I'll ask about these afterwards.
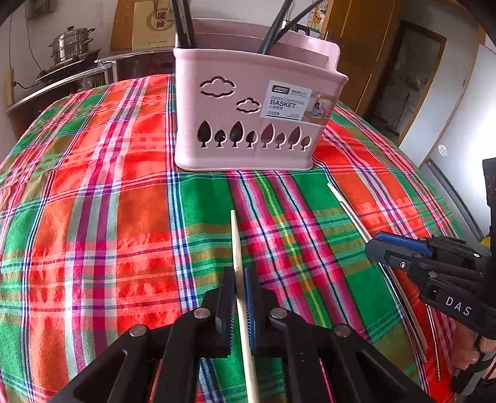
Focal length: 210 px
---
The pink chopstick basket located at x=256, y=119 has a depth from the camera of 16.4 cm.
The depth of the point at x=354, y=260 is 14.8 cm.
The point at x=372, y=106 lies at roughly 251.1 cm from the camera.
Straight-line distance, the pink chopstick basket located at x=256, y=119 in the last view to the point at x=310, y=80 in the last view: 5.8 cm.
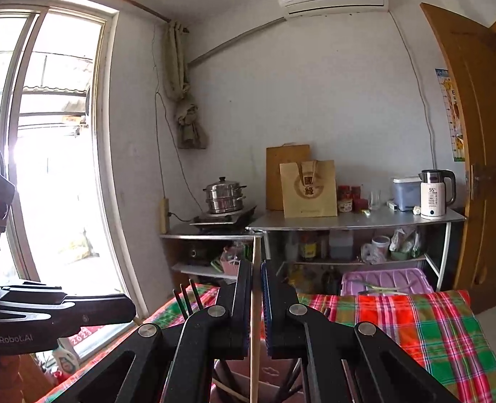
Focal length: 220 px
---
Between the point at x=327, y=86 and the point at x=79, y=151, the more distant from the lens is the point at x=79, y=151.
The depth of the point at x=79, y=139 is 251.5 cm.
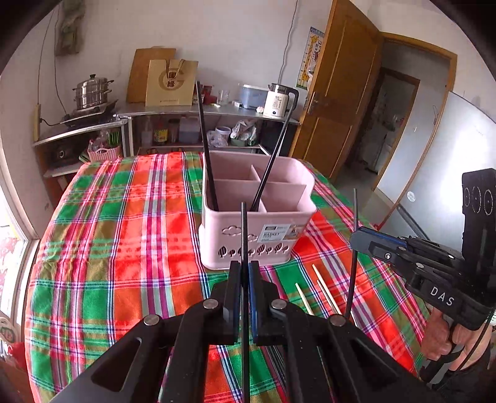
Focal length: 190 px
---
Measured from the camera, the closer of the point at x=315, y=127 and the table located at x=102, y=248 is the table located at x=102, y=248.
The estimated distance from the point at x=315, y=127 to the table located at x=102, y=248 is 150.2 cm.
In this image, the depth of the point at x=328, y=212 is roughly 43.9 cm.
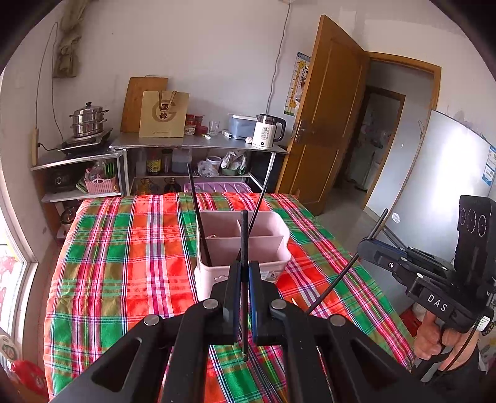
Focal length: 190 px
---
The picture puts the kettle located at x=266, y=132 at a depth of 118.4 cm.
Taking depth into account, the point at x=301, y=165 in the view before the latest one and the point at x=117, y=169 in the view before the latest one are 44.4 cm apart.
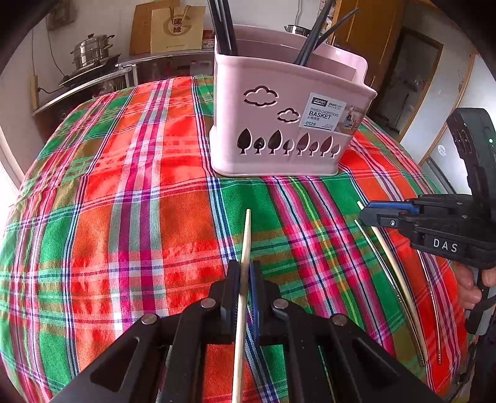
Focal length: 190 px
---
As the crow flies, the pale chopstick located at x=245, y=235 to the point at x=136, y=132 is 19.8 cm.
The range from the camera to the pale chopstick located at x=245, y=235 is 13.5 cm.
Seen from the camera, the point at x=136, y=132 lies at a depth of 20.1 cm.
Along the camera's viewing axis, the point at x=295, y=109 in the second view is 142.4 cm out.
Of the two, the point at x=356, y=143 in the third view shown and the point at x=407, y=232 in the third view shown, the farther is the point at x=356, y=143 in the third view shown.
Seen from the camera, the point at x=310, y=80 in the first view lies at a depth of 14.0 cm.
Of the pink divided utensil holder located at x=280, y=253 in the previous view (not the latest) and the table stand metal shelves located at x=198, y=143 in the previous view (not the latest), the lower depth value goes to the pink divided utensil holder.
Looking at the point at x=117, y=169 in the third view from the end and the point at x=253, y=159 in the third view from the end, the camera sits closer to the point at x=253, y=159 in the third view from the end.
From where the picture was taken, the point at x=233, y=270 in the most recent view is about 10.3 cm away.
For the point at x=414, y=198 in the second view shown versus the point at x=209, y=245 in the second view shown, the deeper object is the point at x=209, y=245 in the second view shown.
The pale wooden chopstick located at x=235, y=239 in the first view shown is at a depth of 13.8 cm.
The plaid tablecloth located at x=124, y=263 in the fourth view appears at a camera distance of 33.1 cm.
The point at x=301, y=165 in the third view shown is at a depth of 27.6 cm.
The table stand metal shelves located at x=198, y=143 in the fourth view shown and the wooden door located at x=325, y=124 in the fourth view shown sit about 104.5 cm from each other.
